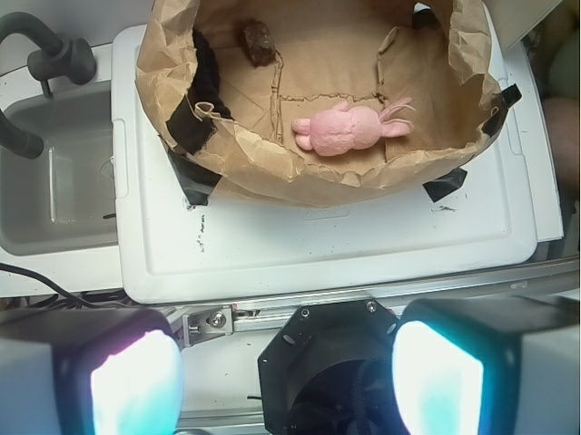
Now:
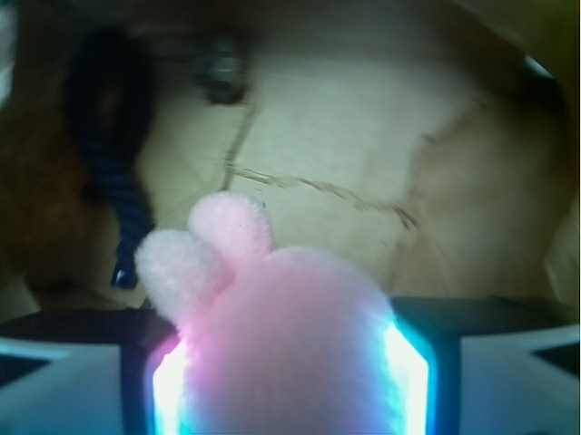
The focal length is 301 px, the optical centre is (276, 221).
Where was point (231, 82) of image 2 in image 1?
[271, 48]
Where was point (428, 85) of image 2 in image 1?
[369, 32]
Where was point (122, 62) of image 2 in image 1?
[204, 48]
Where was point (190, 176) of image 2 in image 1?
[255, 108]
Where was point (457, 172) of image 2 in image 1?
[397, 69]
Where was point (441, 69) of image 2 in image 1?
[373, 23]
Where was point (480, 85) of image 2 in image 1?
[394, 26]
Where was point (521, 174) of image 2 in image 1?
[427, 61]
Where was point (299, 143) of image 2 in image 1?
[312, 76]
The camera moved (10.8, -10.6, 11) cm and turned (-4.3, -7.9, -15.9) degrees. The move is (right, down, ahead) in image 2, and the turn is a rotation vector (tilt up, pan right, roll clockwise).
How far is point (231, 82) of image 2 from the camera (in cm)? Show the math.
Same point in image 1: (271, 48)
Lens distortion: small
With the camera's turn undone = (271, 48) rotated by (4.3, 7.9, 15.9) degrees = (367, 25)
Parallax in x = 367 − 231 = 136 px
Pixels from centre = 367 − 276 = 91 px
Depth = (focal length × move right − pixels from centre × move ahead) ÷ parallax = (301 × 10.8 − 91 × 11) ÷ 136 = (3250.8 − 1001) ÷ 136 = 2249.8 ÷ 136 = 16.5 cm
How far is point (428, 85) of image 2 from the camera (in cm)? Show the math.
Same point in image 1: (369, 32)
Lens distortion: too large to triangulate
Estimated depth ≈ 16.2 cm
